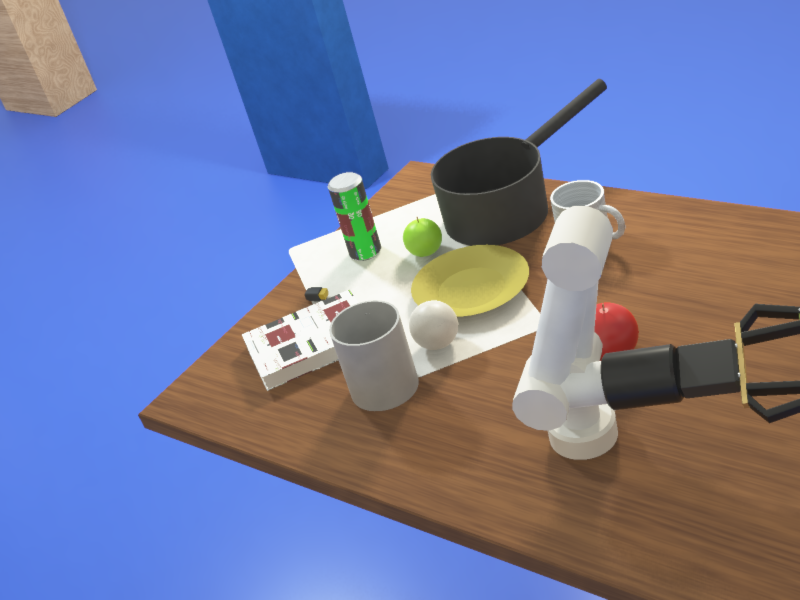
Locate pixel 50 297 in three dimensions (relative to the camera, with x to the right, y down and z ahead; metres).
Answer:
(-1.010, -0.007, 3.142)

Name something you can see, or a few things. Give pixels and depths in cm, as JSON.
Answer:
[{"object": "book", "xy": [296, 341], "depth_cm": 152.5}, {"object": "can", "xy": [354, 216], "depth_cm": 164.7}]

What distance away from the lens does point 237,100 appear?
3979 millimetres

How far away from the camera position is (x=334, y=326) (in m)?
1.395

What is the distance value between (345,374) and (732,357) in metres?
0.497

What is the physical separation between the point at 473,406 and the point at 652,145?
1868mm

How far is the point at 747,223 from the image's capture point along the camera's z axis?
154.4cm

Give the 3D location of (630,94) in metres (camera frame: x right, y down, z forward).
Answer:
(0.702, -0.626, 3.311)

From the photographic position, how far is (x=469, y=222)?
163.2cm

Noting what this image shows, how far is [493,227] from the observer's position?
1.627 metres

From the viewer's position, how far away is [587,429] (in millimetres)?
1239

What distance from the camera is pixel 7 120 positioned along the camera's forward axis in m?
4.361

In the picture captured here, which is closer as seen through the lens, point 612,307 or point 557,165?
point 612,307

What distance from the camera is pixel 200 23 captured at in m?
4.760

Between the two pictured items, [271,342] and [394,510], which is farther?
[271,342]

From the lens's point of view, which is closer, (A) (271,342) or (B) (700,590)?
(B) (700,590)

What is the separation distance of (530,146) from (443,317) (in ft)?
1.264

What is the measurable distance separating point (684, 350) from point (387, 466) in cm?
38.9
